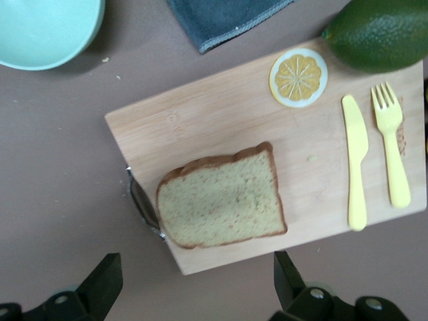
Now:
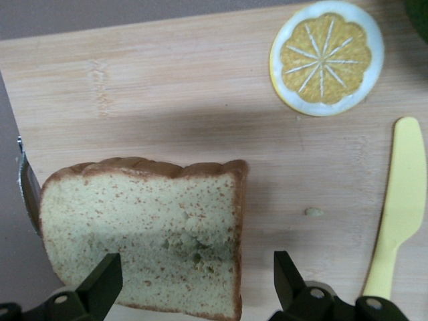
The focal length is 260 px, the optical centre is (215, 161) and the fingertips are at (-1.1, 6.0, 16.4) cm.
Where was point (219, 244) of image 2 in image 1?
[267, 190]
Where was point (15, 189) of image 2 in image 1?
[122, 201]
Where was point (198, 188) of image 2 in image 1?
[249, 163]
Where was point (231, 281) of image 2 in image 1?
[278, 209]
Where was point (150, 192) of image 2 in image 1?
[223, 174]
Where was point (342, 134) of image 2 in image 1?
[316, 112]
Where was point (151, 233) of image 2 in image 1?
[227, 196]
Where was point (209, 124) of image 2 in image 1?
[243, 126]
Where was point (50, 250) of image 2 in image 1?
[167, 227]
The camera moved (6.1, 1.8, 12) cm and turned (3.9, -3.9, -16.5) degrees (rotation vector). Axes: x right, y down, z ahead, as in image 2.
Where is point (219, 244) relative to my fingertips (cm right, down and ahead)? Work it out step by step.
In image 1: (267, 190)
Lens distortion: small
Corrected for the turn = (267, 190) rotated by (-3.9, 3.9, 16.5) degrees = (273, 225)
Disparity in x = 273 - 219 = 54 px
Pixels from centre = 273 - 215 = 58 px
Depth = (focal length * move right - pixels from centre * move ahead) / disparity = (260 * 6.1 - 58 * 12) / 54 = (1586 - 696) / 54 = 890 / 54 = 16.5 cm
Right of the camera = (x - centre x) * depth / focal length = (219 - 215) * 16.5 / 260 = 0.3 cm
Down from the camera = (y - centre y) * depth / focal length = (244 - 161) * 16.5 / 260 = 5.3 cm
From the fingertips = (right, down, depth) - fingertips = (0.3, 5.3, 16.5) - (-1.1, 6.0, 16.4) = (1.4, -0.7, 0.1) cm
If I closed now, would that point be between the fingertips? yes
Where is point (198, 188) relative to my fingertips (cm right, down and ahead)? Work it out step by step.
In image 1: (249, 163)
Lens distortion: small
Corrected for the turn = (249, 163) rotated by (-3.9, 3.9, 16.5) degrees = (263, 193)
Disparity in x = 263 - 198 = 65 px
Pixels from centre = 263 - 215 = 48 px
Depth = (focal length * move right - pixels from centre * move ahead) / disparity = (260 * 6.1 - 48 * 12) / 65 = (1586 - 576) / 65 = 1010 / 65 = 15.5 cm
Right of the camera = (x - centre x) * depth / focal length = (198 - 215) * 15.5 / 260 = -1.0 cm
Down from the camera = (y - centre y) * depth / focal length = (188 - 161) * 15.5 / 260 = 1.6 cm
From the fingertips = (right, down, depth) - fingertips = (-1.0, 1.6, 15.5) - (-1.1, 6.0, 16.4) = (0.1, -4.4, -0.9) cm
If I closed now, would that point be between the fingertips? no
